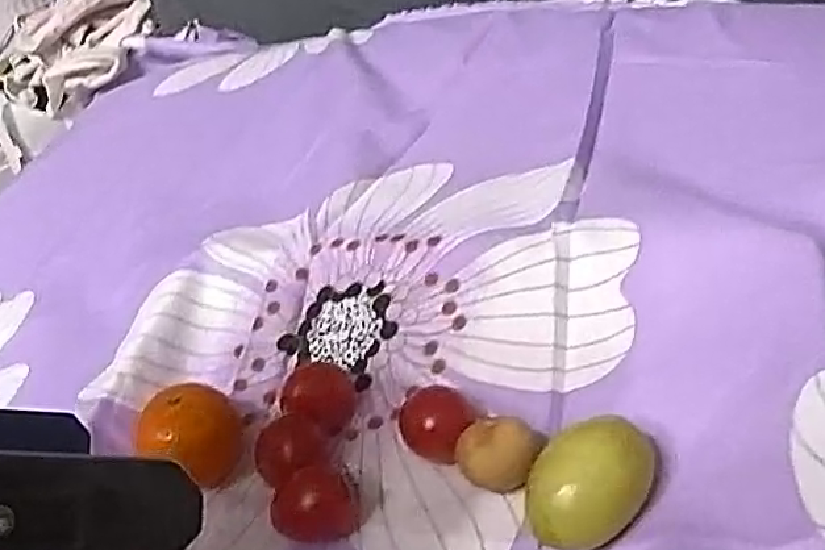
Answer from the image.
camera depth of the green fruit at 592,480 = 23.2 cm.
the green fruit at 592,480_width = 3.4 cm.
